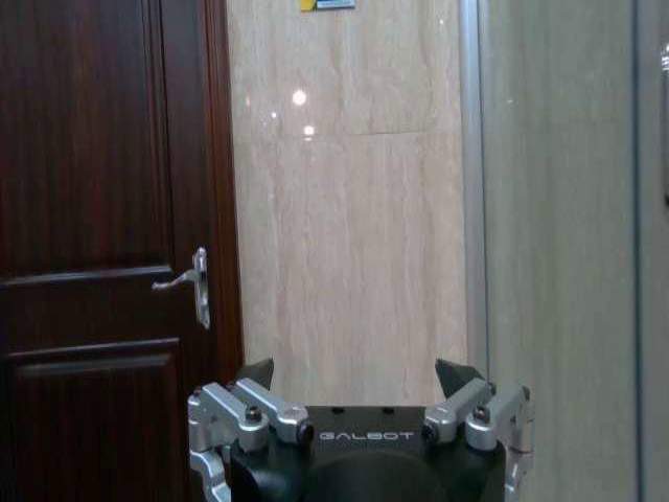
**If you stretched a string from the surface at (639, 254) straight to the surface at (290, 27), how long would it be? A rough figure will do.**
approximately 677 millimetres

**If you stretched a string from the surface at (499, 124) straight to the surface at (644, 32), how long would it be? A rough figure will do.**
approximately 354 millimetres

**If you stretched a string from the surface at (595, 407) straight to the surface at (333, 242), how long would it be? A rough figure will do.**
approximately 498 millimetres

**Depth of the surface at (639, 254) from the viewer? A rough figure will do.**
approximately 366 millimetres

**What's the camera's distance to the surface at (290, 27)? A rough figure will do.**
approximately 729 millimetres

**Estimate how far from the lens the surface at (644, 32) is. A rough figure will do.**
approximately 360 millimetres

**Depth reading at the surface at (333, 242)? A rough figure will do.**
approximately 750 millimetres

